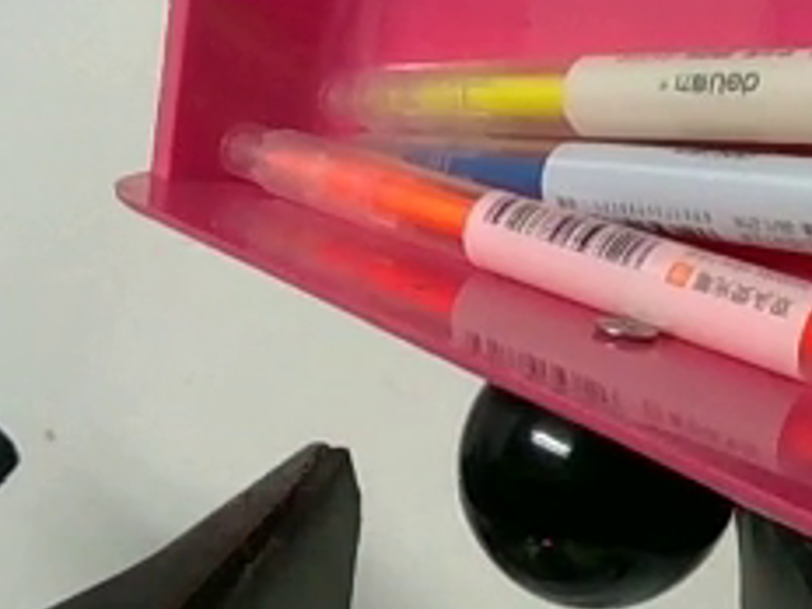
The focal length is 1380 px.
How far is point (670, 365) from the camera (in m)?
0.124
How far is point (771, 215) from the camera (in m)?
0.129
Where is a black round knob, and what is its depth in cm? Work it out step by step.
Pixel: (589, 523)
Edge pixels: (461, 460), (686, 573)
Size in pixels = √((686 - 461)² + (573 - 460)²) = 252 px
True size ≈ 2.5 cm
Depth = focal length × true size / size in pixels = 1380 × 2.5 / 252 = 13.7 cm
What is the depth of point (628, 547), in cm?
13.2
